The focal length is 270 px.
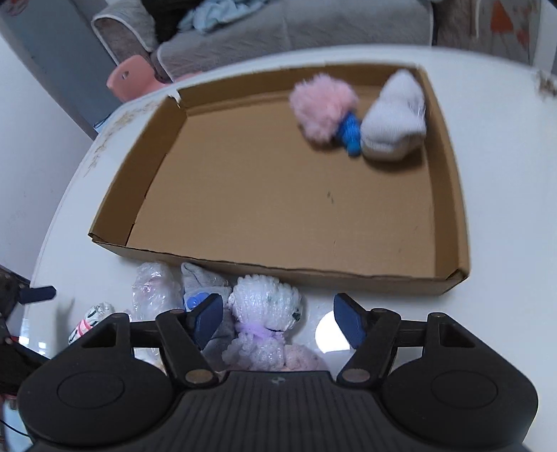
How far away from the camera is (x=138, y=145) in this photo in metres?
0.262

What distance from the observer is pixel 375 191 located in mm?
201

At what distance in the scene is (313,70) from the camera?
0.236m

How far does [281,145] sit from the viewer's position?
9.83 inches

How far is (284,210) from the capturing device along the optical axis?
215 millimetres

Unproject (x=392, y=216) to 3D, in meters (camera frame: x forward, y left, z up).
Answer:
(0.187, -0.086, 0.008)

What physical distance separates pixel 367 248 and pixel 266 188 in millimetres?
101

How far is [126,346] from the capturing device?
0.065 m

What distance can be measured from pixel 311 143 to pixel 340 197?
0.067 m

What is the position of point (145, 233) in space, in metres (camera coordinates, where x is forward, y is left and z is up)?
(0.250, 0.137, -0.006)

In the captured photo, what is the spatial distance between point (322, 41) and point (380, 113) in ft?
2.522

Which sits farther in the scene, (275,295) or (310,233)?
(310,233)

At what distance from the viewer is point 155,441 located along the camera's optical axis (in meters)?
0.034

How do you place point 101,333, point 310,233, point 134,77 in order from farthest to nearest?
point 134,77 > point 310,233 > point 101,333

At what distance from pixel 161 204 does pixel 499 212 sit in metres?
0.326

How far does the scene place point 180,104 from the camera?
12.05 inches

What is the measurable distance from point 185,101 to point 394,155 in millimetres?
260

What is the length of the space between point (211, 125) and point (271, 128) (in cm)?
8.2

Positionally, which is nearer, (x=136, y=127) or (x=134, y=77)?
(x=136, y=127)

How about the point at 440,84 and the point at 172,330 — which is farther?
the point at 440,84

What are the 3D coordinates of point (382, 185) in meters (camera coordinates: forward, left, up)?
(0.201, -0.084, 0.033)

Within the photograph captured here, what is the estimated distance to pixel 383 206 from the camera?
193 millimetres

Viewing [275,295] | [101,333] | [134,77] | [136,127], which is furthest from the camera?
[134,77]
